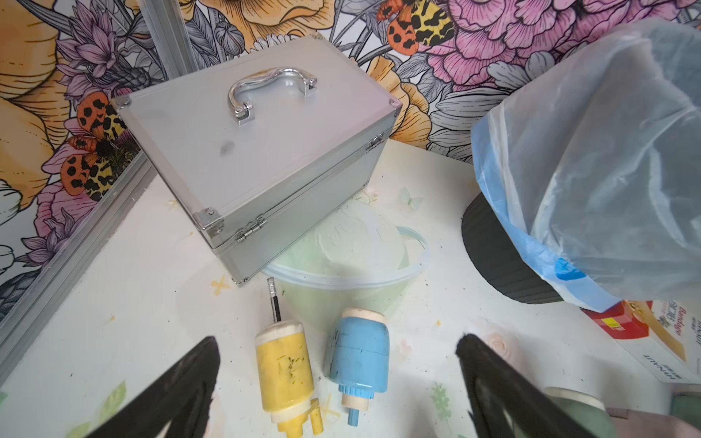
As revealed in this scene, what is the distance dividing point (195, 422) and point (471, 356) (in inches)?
3.81

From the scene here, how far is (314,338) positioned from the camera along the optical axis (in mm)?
305

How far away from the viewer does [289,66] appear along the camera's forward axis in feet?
0.949

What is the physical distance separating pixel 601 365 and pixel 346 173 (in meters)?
0.452

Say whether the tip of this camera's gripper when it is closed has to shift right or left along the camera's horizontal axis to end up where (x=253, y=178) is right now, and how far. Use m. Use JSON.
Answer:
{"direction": "left", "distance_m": 0.076}

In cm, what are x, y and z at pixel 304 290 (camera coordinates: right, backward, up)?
(-5.1, -33.0, -9.8)

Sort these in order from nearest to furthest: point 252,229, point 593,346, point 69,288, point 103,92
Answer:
point 252,229 → point 69,288 → point 103,92 → point 593,346

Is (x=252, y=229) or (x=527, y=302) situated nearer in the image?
(x=252, y=229)

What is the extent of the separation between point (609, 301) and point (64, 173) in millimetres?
681

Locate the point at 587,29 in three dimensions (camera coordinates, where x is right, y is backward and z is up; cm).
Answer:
(30.9, -31.0, 21.5)

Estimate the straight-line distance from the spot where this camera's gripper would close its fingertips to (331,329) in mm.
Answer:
237

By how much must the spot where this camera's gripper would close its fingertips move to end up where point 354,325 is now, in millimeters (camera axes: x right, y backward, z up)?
(12, -149, -55)

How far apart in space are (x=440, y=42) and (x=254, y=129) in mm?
302

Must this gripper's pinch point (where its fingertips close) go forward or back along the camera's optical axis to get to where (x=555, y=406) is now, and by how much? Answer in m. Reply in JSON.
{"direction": "back", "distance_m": 0.033}

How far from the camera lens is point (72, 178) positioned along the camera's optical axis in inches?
13.05

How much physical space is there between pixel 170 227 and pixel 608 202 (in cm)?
47.8

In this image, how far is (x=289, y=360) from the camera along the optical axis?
215 millimetres

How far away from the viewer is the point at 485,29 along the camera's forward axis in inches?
13.17

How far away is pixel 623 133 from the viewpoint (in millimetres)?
190

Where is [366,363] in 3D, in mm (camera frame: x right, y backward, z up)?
(22, -226, -131)

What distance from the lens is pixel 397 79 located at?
0.417m

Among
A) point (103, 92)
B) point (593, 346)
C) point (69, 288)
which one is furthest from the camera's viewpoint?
point (593, 346)

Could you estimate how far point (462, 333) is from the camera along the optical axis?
343mm

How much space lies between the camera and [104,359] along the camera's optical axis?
259 mm

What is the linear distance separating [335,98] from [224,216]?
6.84 inches

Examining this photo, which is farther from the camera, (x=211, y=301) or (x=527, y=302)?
(x=527, y=302)
